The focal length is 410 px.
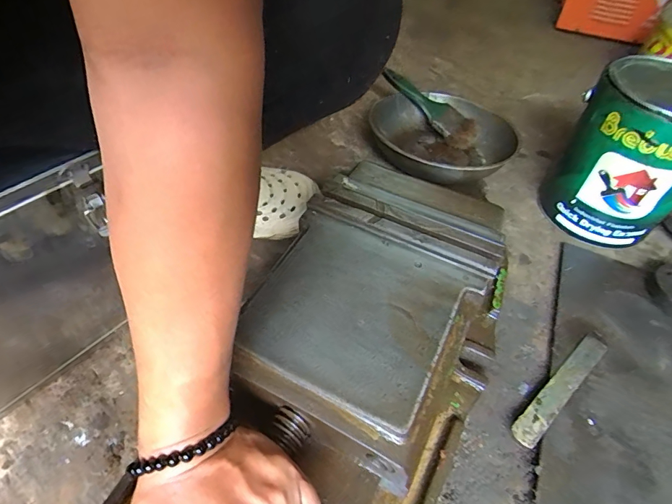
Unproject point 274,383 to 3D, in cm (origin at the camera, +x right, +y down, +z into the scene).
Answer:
(-4.7, 10.0, 31.5)

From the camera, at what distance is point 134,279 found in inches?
8.16

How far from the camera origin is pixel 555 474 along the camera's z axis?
0.394 metres

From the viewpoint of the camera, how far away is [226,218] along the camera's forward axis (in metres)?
0.192

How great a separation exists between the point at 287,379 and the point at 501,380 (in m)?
0.273

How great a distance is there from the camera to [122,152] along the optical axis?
0.179 meters

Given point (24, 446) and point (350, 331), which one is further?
point (24, 446)

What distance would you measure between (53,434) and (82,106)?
31.8cm

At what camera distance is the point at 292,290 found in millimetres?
372

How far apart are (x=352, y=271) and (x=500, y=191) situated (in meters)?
0.423

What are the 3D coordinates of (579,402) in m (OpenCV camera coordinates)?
(0.258, 0.160, 0.439)

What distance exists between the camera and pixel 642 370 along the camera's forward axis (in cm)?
47.7

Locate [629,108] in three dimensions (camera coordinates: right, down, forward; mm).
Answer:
(348, -170, 492)

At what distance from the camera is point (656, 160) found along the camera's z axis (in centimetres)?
50.4

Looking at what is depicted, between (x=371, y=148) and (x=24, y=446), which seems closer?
(x=24, y=446)

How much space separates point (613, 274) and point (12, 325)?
71.2cm

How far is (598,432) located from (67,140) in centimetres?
55.6

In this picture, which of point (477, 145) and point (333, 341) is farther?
point (477, 145)

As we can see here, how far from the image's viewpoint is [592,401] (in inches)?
17.36

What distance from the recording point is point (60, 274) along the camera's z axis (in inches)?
14.93

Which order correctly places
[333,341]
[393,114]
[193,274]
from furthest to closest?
[393,114] → [333,341] → [193,274]

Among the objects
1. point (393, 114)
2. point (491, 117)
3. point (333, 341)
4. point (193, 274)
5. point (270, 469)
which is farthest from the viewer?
point (393, 114)

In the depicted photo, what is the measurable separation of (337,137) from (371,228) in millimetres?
408
